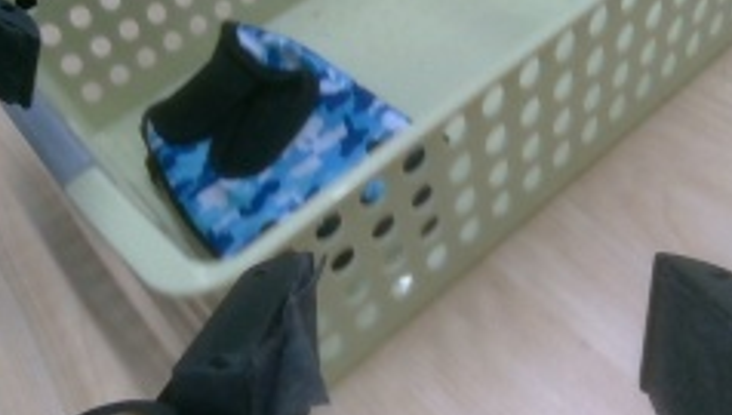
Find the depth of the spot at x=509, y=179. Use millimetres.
Approximately 216 mm.
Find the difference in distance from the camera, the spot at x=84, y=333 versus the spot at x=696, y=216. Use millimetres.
by 36 mm
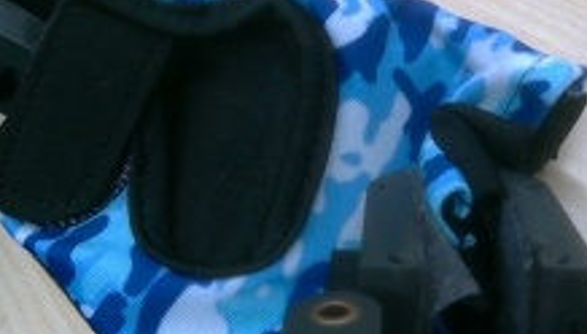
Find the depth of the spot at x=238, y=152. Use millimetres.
Approximately 116 mm.
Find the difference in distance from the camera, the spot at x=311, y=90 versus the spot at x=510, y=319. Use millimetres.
by 35 mm
